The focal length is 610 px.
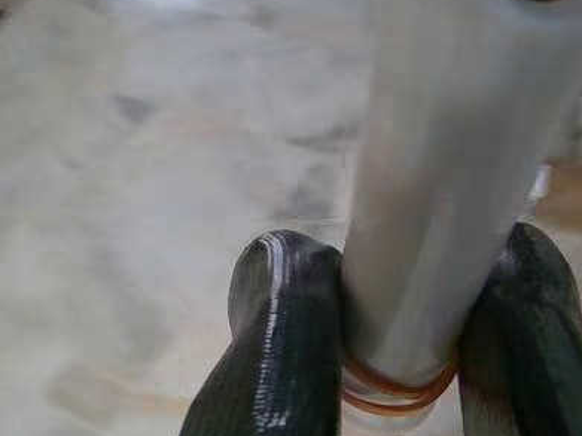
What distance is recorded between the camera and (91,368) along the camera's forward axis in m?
0.84

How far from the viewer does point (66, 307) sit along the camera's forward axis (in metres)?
0.89

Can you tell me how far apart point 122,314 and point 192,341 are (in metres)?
0.11

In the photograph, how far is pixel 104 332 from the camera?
870 mm

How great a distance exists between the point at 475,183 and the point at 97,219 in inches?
38.42

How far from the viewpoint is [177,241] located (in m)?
0.96

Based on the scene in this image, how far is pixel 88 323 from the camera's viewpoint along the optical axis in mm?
878

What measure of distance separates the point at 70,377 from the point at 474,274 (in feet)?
2.81

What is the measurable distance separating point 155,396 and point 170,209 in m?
0.31

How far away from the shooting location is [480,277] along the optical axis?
7.3 cm

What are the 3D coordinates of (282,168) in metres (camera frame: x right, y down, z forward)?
(-0.013, -0.085, 1.069)

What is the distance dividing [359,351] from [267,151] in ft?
3.35

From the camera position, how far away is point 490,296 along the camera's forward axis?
75mm

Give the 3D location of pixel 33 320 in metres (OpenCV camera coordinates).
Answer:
(-0.359, 0.145, 0.884)

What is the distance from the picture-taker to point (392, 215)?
72 millimetres

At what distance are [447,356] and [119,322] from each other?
0.84 metres

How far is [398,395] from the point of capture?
0.09 meters

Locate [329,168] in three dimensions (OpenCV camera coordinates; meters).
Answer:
(0.070, -0.087, 1.073)
